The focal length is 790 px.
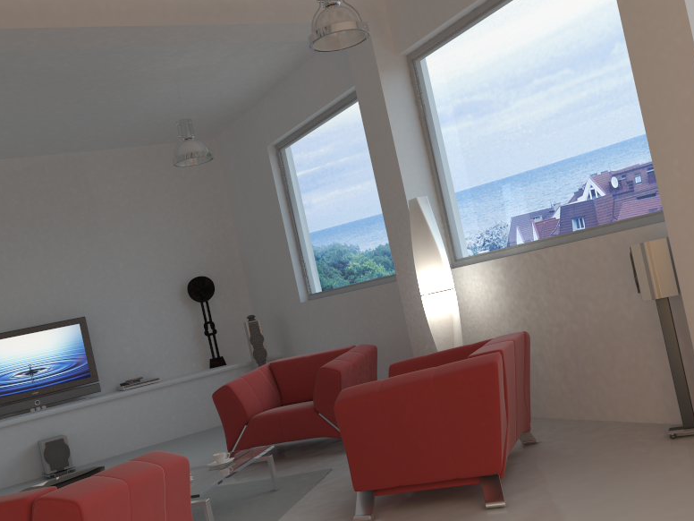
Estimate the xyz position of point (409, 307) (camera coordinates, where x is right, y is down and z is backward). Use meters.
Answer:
(0.52, 0.39, -6.64)

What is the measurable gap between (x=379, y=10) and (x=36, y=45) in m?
2.67

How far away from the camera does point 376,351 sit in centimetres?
679

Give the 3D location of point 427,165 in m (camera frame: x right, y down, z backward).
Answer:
(0.66, -0.78, -6.56)

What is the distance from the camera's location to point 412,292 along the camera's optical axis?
6.56m

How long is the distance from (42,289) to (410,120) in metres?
4.97

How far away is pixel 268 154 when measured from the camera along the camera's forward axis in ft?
29.5

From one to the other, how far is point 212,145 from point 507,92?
547cm

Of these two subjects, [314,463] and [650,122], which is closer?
[650,122]

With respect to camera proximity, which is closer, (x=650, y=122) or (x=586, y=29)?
(x=650, y=122)

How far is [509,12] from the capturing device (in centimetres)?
553

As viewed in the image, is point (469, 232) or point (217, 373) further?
point (217, 373)

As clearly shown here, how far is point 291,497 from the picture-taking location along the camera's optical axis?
16.3 feet

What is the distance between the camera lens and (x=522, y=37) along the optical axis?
17.9ft

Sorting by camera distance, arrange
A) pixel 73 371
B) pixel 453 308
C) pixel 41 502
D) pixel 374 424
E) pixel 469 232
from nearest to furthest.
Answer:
pixel 41 502, pixel 374 424, pixel 453 308, pixel 469 232, pixel 73 371

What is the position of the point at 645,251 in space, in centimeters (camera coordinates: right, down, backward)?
(166, -5, -438)

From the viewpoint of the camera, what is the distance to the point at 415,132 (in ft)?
21.5

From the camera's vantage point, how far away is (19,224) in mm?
9082

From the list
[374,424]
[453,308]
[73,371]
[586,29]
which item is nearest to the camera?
[374,424]

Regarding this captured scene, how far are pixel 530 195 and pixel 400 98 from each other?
152 centimetres

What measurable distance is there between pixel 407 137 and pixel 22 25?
9.63 ft

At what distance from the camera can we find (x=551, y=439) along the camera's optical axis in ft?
16.4

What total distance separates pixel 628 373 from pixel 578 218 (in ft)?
3.51
